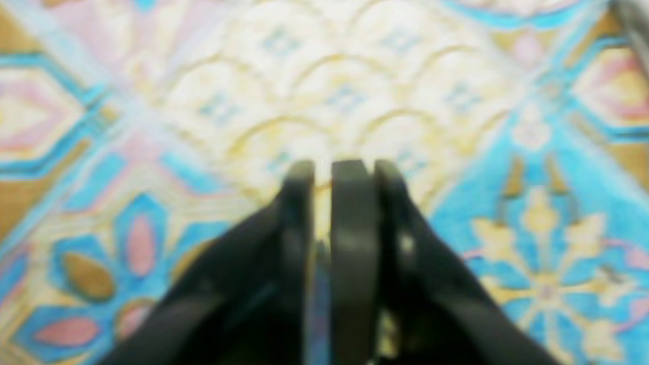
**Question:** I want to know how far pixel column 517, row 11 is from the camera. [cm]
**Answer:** About 19.1 cm.

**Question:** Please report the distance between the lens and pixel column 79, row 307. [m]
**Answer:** The camera is 0.157 m from pixel column 79, row 307.

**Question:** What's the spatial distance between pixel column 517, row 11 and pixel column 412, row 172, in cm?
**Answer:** About 6.7 cm, straight-line.

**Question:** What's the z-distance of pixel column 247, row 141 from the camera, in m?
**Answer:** I'd estimate 0.173 m.

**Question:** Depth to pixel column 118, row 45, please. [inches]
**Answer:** Maybe 6.9 in.

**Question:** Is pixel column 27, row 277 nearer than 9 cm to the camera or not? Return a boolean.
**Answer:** false

